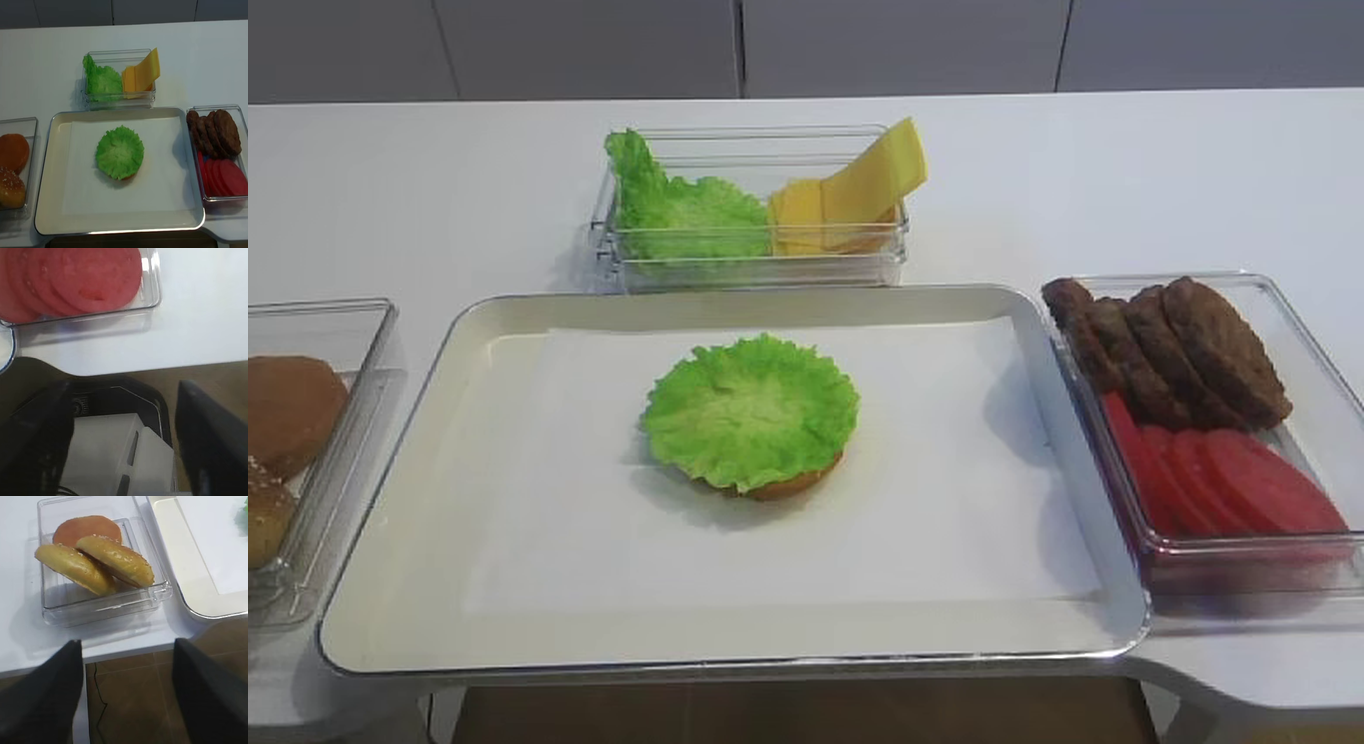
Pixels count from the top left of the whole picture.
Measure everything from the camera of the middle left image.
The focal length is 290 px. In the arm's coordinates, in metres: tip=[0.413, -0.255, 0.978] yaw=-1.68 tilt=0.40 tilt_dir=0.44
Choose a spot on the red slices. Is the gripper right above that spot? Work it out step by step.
Red slices: at (51, 265)
Where the gripper would land: (159, 371)
Offset right in the picture ≈ -0.082 m
Offset up in the picture ≈ 0.089 m
Picture right, in the arm's axes = (cos(yaw), sin(yaw)) = (cos(-1.68), sin(-1.68)) = (-0.109, -0.994)
Picture up, in the arm's axes = (-sin(yaw), cos(yaw)) = (0.994, -0.109)
Move = offset right × picture right + offset up × picture up = -0.082 × (-0.109, -0.994) + 0.089 × (0.994, -0.109) = (0.097, 0.072) m
New position = tip + move = (0.413, -0.255) + (0.097, 0.072) = (0.510, -0.183) m
Length of the move = √(0.097² + 0.072²) = 0.121 m
Lined up (within 0.02 m)? 0.121 ≥ 0.02, so no
